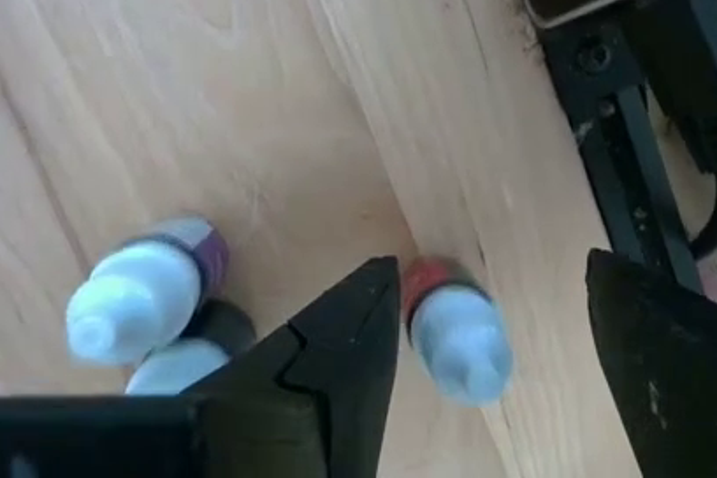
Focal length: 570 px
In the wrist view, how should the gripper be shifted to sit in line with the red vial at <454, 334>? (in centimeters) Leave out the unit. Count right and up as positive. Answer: (-0.7, -0.5)
